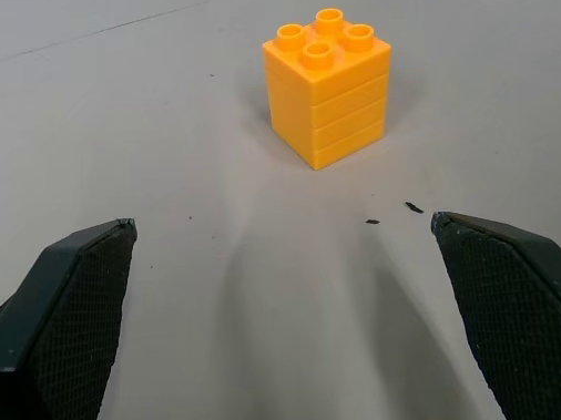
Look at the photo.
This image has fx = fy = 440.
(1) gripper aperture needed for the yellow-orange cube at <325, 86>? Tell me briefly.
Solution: 4.2 cm
